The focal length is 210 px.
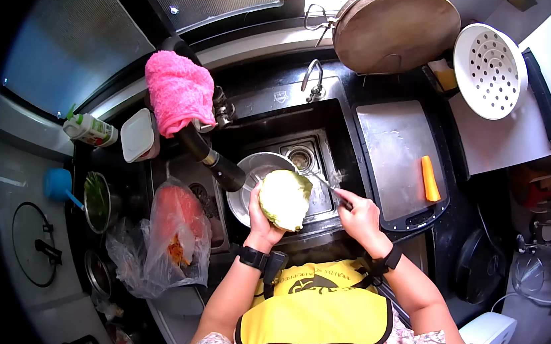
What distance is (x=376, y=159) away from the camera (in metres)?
0.488

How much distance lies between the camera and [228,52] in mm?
481

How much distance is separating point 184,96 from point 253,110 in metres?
0.374

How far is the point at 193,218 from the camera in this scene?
508mm

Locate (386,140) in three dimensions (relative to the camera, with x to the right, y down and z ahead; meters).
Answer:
(0.300, -0.085, 0.491)

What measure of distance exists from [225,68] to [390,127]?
1.654 ft

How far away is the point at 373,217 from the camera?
1.191 feet

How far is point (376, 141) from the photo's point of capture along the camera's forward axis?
493mm

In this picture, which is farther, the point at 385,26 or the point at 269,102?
the point at 269,102

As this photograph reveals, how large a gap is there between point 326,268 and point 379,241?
0.434ft

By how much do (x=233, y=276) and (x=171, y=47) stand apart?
0.394 meters

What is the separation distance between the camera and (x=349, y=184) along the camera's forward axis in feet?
2.201

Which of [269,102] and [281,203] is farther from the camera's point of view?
[269,102]

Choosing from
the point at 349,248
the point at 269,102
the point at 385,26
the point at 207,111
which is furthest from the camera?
the point at 269,102

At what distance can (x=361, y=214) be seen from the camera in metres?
0.361

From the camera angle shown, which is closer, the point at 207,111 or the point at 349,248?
the point at 207,111

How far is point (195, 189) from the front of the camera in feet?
2.171

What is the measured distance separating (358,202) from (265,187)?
186 millimetres

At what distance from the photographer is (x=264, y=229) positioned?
397 millimetres

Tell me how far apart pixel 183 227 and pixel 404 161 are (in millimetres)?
597

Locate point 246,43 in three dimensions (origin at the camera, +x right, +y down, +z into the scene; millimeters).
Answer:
(-90, -345, 471)

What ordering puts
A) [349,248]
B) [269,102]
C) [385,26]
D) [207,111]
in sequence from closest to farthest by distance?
1. [207,111]
2. [385,26]
3. [349,248]
4. [269,102]

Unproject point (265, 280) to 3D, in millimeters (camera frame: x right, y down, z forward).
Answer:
(-25, 214, 365)
